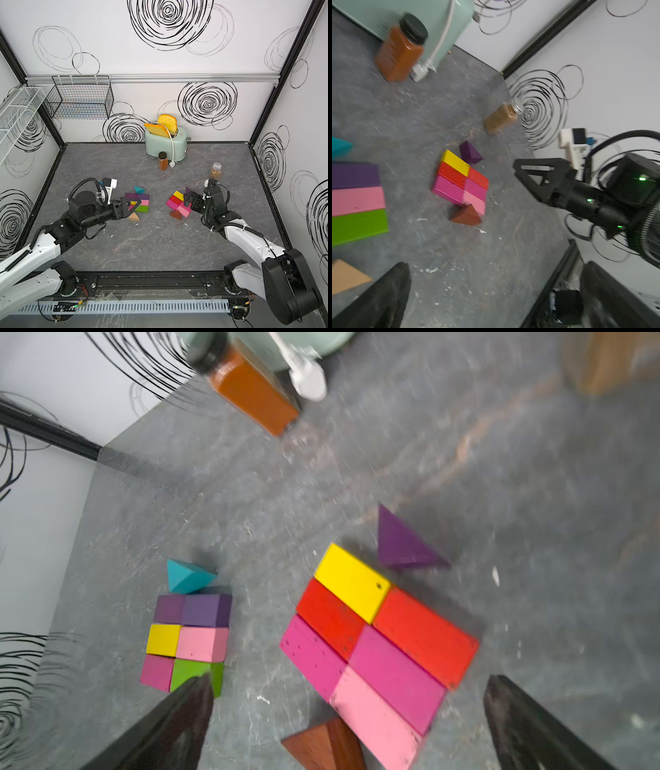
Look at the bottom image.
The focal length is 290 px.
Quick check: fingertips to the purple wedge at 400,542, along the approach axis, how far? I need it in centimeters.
I'd say 10.0 cm.

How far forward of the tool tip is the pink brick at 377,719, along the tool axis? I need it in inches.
Approx. 1.9 in.

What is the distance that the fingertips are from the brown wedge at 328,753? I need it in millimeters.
About 111 mm.

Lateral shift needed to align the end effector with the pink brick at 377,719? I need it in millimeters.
From here, 17 mm right.

